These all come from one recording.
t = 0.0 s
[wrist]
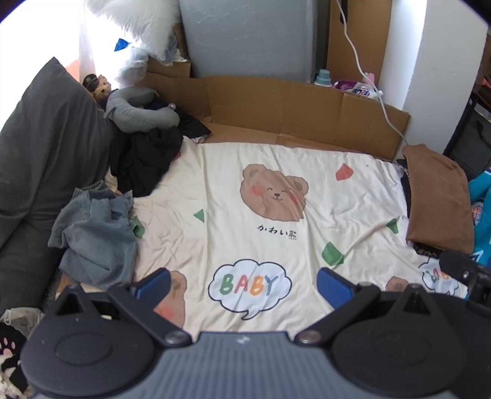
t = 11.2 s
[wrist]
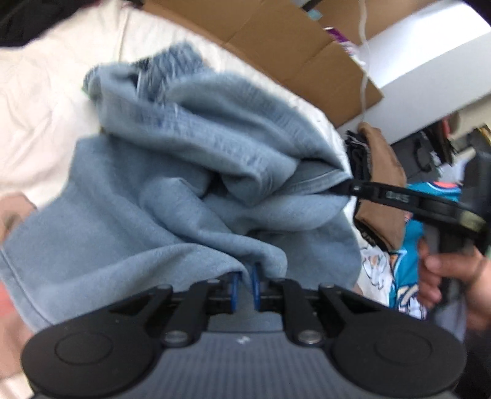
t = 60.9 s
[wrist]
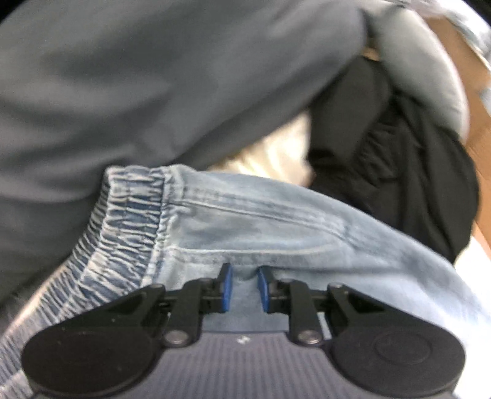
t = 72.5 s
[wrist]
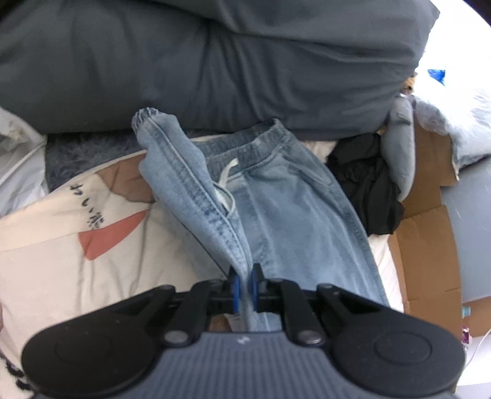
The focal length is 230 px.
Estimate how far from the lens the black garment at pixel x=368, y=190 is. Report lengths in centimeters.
42.2
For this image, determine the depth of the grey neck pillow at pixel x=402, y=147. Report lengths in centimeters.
38.9
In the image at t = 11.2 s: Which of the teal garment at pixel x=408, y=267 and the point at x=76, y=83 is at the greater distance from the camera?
teal garment at pixel x=408, y=267
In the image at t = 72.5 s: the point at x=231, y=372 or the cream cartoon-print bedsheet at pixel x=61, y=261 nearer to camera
point at x=231, y=372
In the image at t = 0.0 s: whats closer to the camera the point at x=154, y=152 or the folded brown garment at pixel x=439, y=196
folded brown garment at pixel x=439, y=196
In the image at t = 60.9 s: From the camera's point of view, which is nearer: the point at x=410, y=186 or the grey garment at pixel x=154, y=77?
grey garment at pixel x=154, y=77
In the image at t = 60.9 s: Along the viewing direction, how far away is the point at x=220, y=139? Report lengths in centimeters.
16.1
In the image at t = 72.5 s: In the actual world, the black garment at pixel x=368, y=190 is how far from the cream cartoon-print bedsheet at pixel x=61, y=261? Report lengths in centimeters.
53.1
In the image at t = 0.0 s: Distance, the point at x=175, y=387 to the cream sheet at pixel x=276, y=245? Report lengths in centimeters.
51.8
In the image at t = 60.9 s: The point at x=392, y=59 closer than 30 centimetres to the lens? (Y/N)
Y.
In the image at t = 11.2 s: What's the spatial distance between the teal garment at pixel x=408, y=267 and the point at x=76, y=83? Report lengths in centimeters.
89.8
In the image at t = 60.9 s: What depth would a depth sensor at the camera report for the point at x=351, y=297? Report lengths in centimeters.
8.2
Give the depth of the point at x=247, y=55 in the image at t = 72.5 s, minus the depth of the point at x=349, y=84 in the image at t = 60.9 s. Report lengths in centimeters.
9.4
